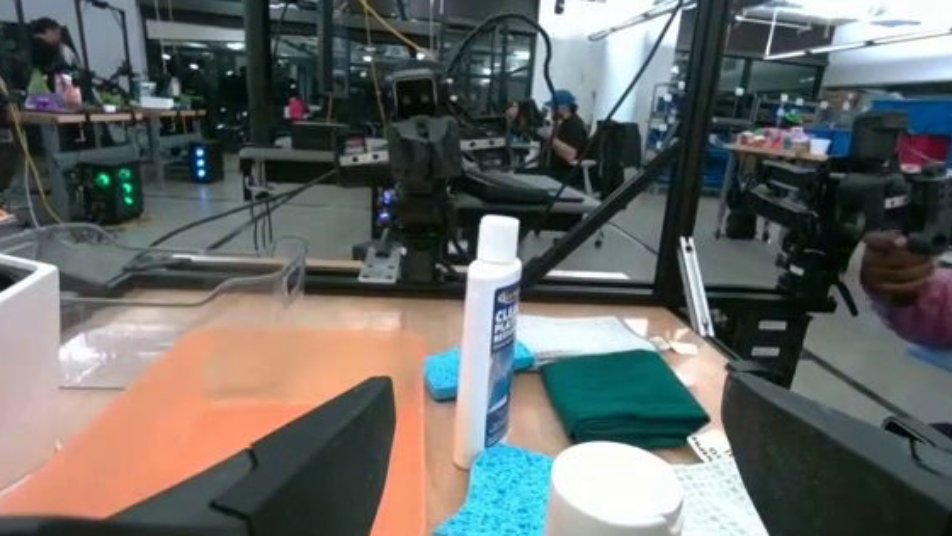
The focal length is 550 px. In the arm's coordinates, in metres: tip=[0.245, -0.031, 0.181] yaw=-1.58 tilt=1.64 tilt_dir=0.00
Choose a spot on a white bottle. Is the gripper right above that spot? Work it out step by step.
White bottle: at (611, 497)
Going straight down, the gripper lands at: (548, 461)
Error right in the picture ~ 0.012 m
Error up in the picture ~ -0.010 m
Picture right, in the arm's axes = (cos(yaw), sin(yaw)) = (cos(-1.58), sin(-1.58)) = (-0.009, -1.000)
Picture up, in the arm's axes = (-sin(yaw), cos(yaw)) = (1.000, -0.009)
Move = error right * picture right + error up * picture up = 0.012 * (-0.009, -1.000) + (-0.010) * (1.000, -0.009) = (-0.010, -0.012) m
Target = tip + move = (0.245, -0.031) + (-0.010, -0.012) = (0.235, -0.043) m
Distance to move = sqrt((-0.010)**2 + (-0.012)**2) = 0.016 m
Lined up (within 0.02 m)? 0.016 < 0.02, so yes
